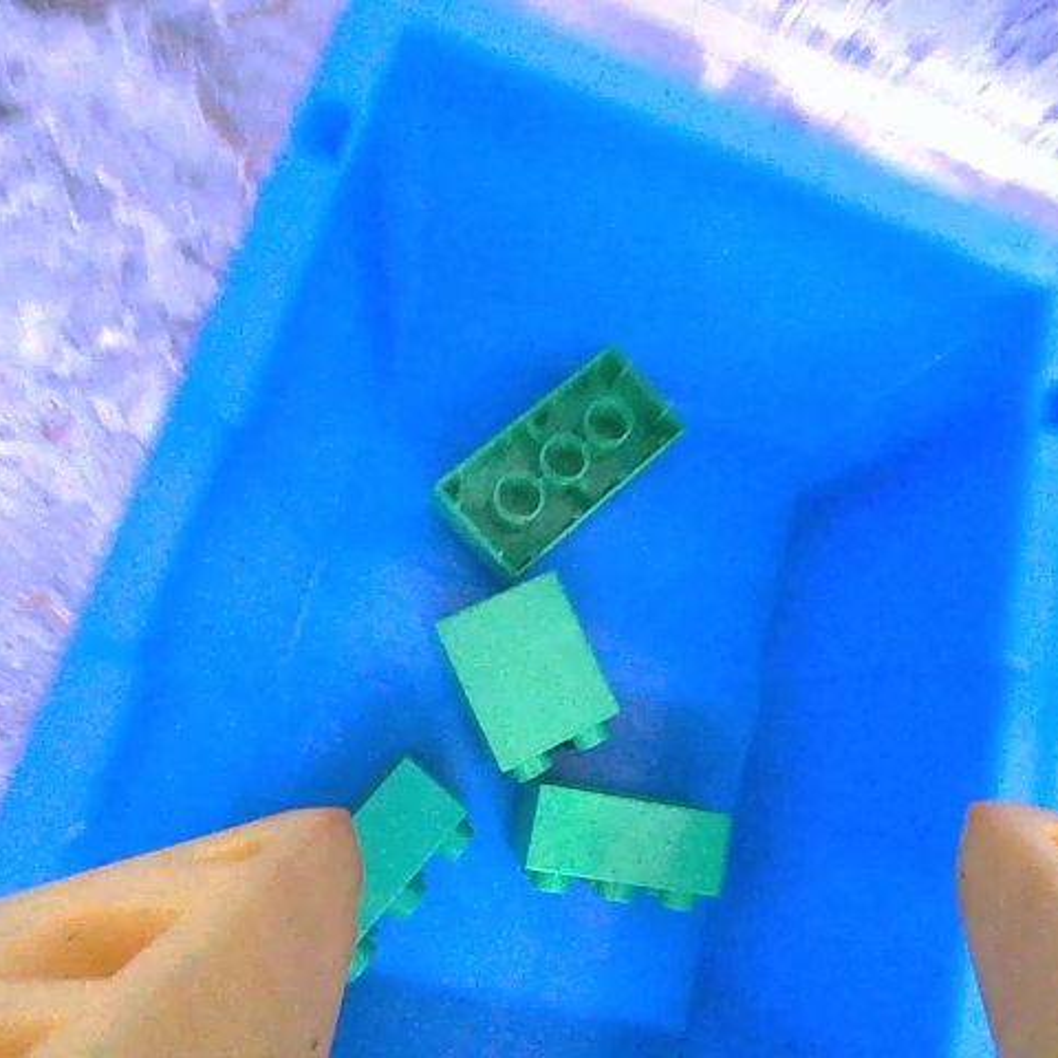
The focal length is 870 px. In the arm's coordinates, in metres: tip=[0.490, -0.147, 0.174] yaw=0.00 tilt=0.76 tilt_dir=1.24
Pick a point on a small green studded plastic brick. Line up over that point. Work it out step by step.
Small green studded plastic brick: at (516, 649)
Going straight down, the gripper lands at: (496, 802)
Error right in the image: about -0.001 m
Error up in the image: about 0.036 m
Image right, in the arm's axes = (cos(yaw), sin(yaw)) = (cos(0.00), sin(0.00)) = (1.000, 0.000)
Image up, in the arm's axes = (-sin(yaw), cos(yaw)) = (0.000, 1.000)
Move = error right * image right + error up * image up = -0.001 * (1.000, 0.000) + 0.036 * (0.000, 1.000) = (-0.001, 0.036) m
Target = tip + move = (0.490, -0.147) + (-0.001, 0.036) = (0.489, -0.111) m
Length of the move = sqrt((-0.001)^2 + 0.036^2) = 0.036 m
Lined up before the move (within 0.02 m)? 0.036 >= 0.02, so no
